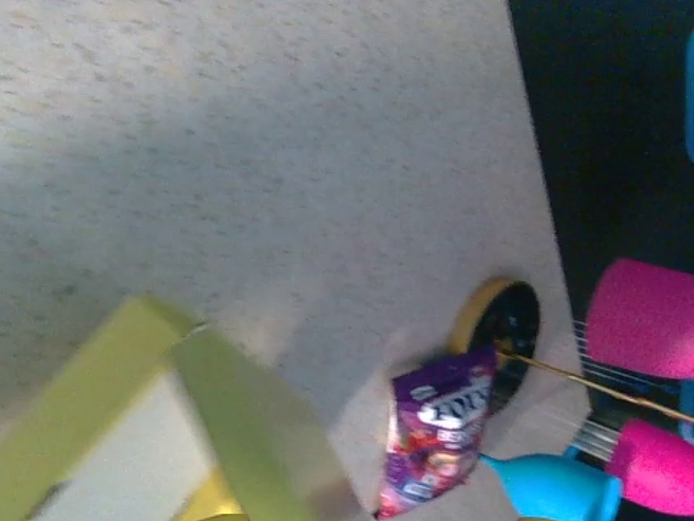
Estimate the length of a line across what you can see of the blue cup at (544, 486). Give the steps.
True size ≈ 11.6 cm
Edges: (499, 477), (618, 503)
Size in the image = √((618 − 499)² + (503 − 477)²) = 122 px
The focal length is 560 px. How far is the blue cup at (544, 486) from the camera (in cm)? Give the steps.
Depth = focal length × true size / size in the image = 560 × 11.6 / 122 = 53.2 cm
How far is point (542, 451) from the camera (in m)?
0.810
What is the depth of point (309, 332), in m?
0.414
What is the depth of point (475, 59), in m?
0.454
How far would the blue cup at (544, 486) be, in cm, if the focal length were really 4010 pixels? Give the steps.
Depth = focal length × true size / size in the image = 4010 × 11.6 / 122 = 381.3 cm
